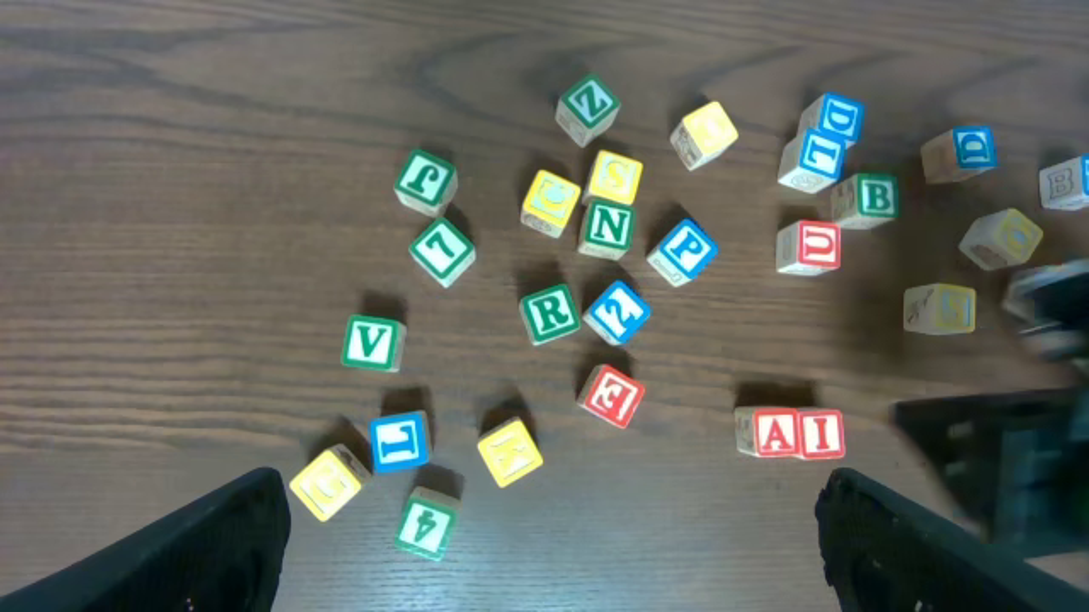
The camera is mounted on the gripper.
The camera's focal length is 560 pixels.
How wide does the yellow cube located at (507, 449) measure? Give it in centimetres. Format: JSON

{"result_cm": 3.0}

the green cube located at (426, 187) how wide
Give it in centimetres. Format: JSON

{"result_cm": 3.4}

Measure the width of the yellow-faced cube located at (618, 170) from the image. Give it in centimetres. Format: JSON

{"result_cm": 3.1}

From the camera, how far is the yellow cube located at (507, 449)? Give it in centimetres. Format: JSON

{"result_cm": 33.1}

